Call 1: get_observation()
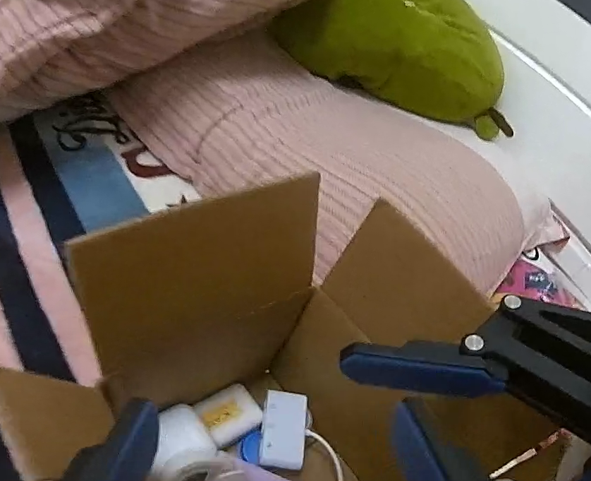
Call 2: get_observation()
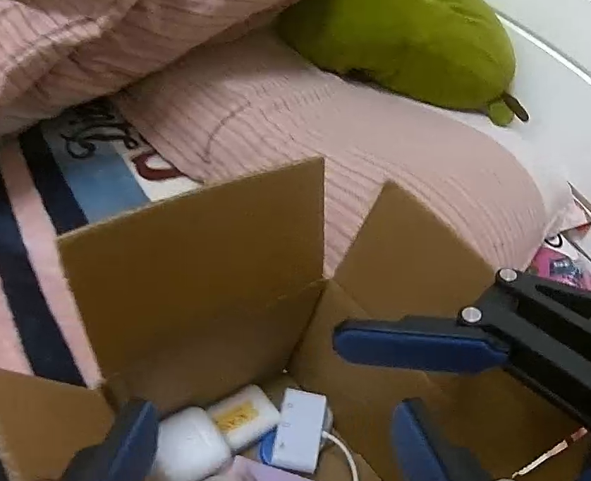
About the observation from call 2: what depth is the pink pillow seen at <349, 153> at 39.6 cm
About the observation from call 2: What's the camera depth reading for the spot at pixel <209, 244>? 17.9 cm
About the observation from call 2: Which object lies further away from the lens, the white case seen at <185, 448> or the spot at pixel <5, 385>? The white case seen at <185, 448>
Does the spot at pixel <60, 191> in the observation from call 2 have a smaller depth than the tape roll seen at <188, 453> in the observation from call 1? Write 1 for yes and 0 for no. 0
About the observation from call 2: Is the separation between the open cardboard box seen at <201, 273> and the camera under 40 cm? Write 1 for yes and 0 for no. 1
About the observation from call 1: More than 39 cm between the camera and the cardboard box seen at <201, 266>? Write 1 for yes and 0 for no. 0
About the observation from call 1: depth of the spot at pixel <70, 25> 30.6 cm
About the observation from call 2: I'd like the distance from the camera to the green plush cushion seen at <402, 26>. 47.4 cm
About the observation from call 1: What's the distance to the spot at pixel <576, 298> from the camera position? 53.4 cm
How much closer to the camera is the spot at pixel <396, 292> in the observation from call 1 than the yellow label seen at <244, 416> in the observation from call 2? 3.7 cm
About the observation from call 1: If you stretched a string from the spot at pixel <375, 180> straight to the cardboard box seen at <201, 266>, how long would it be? 24.4 cm
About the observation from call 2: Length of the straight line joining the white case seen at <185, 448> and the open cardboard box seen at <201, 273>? 10.6 cm
